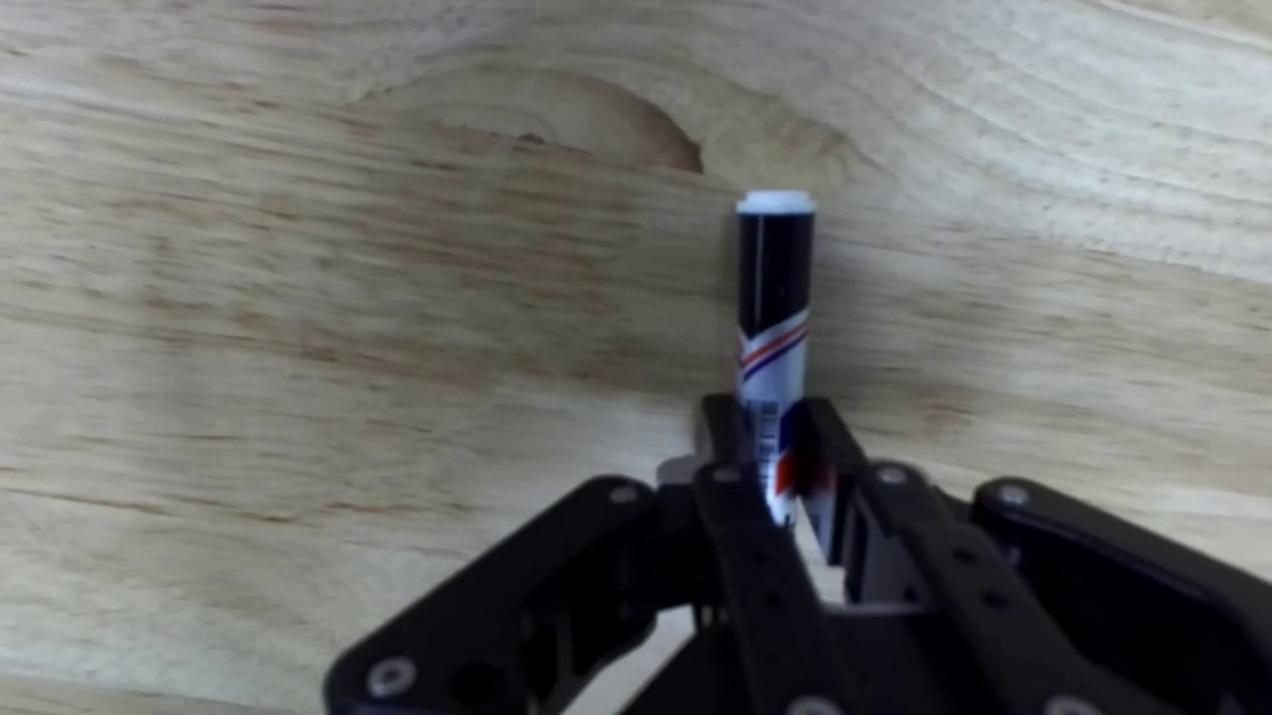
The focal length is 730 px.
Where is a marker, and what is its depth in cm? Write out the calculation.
Position in the image: (775, 212)
Edge pixels: (737, 359), (805, 359)
Apparent size = 805 - 737 = 68 px
Real size ≈ 1.5 cm
Depth = focal length * real size / apparent size = 730 * 1.5 / 68 = 16.1 cm
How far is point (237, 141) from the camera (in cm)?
15.6
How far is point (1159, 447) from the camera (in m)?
0.178
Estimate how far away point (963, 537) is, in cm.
10.3
